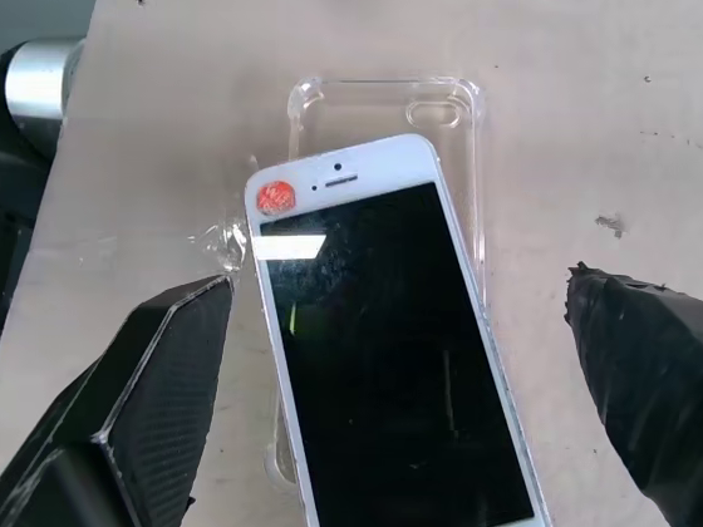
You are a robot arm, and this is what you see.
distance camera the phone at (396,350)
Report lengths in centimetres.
approximately 13.0 cm
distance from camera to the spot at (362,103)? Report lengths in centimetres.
approximately 16.3 cm
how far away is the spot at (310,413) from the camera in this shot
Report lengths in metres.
approximately 0.127 m
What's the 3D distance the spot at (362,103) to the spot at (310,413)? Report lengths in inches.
approximately 3.9 in
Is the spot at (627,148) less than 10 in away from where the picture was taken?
yes
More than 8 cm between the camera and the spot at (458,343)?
yes
